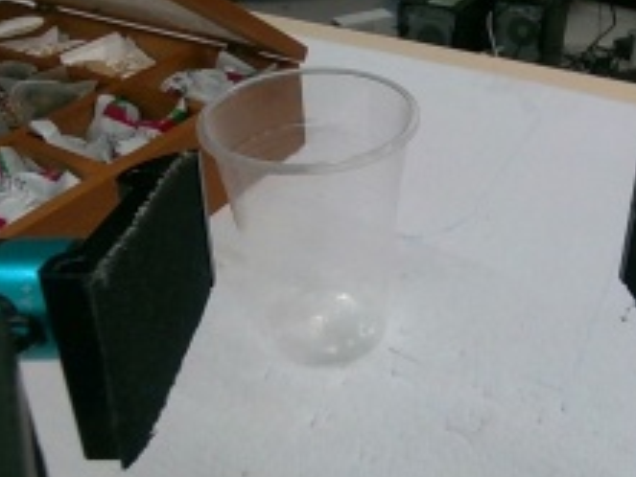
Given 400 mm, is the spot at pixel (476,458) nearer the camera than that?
Yes

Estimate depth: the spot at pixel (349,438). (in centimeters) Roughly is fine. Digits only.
21

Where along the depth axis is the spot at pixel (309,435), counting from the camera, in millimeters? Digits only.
213

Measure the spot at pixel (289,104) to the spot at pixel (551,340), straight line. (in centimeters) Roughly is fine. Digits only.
13

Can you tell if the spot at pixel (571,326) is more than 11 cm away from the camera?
Yes

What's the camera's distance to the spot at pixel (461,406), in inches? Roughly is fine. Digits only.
9

